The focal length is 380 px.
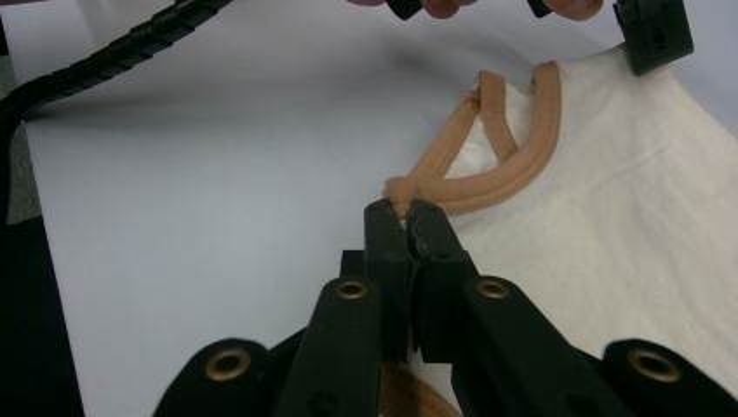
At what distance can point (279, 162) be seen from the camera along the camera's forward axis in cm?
18.5

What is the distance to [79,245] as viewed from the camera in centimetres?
16.1

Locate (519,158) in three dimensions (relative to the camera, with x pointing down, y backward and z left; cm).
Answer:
(-2.3, -17.4, -7.0)

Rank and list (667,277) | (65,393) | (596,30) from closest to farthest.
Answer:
(667,277) < (65,393) < (596,30)

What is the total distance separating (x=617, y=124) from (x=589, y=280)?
90mm

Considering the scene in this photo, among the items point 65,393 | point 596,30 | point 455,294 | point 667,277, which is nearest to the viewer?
point 455,294

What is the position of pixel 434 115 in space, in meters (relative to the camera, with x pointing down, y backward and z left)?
(-0.050, -0.203, -0.035)

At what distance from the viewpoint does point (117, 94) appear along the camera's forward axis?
20.6 centimetres

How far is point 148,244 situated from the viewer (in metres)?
0.161

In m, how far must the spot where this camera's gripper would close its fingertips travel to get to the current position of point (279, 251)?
0.068

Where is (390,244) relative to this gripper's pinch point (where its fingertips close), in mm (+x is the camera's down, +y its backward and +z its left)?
(2, 28, 4)

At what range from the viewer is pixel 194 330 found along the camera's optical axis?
14.3cm

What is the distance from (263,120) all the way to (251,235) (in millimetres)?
68

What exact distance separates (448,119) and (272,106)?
94mm

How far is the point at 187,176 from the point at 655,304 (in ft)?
0.692

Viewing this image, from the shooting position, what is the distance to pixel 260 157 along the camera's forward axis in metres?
0.186

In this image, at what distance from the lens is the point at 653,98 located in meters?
0.206

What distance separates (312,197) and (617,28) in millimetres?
233

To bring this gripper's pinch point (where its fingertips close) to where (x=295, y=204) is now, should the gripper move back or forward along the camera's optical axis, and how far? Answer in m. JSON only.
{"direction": "forward", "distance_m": 0.060}

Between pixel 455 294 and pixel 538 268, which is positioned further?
pixel 538 268

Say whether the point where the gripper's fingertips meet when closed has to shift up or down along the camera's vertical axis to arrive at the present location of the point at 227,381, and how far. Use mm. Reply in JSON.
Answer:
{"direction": "down", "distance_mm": 18}

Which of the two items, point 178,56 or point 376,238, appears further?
point 178,56

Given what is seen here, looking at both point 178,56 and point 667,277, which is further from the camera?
point 178,56

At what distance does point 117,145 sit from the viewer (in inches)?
7.41

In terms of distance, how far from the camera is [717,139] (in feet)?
0.646

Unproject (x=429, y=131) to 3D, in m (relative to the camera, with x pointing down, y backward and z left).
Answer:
(-0.040, -0.198, -0.032)

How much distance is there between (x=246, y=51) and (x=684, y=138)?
24.7cm
